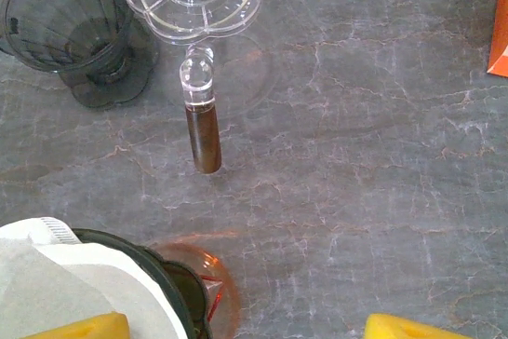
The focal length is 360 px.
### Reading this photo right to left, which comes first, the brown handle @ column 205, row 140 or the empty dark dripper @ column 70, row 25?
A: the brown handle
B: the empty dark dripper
A

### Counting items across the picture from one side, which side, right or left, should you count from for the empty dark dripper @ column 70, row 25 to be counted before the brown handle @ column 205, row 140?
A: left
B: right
A

